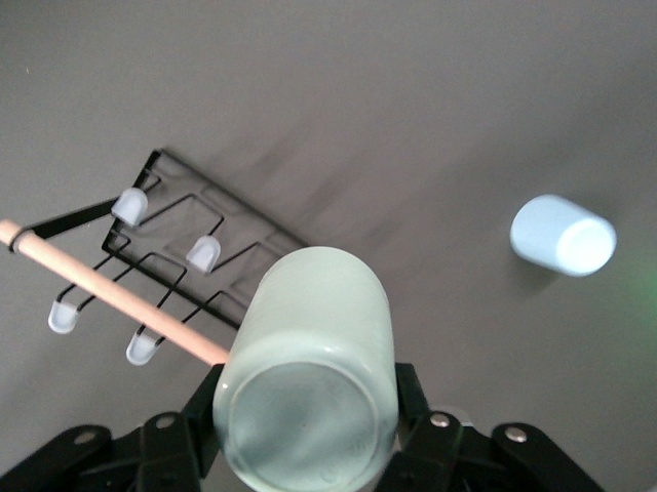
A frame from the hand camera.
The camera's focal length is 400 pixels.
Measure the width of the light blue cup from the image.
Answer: about 10 centimeters
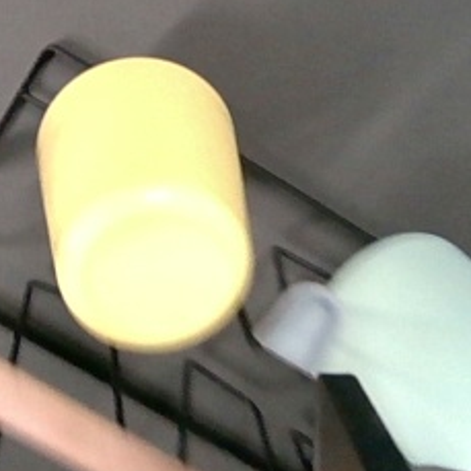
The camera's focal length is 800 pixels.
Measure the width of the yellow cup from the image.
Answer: about 6 centimeters
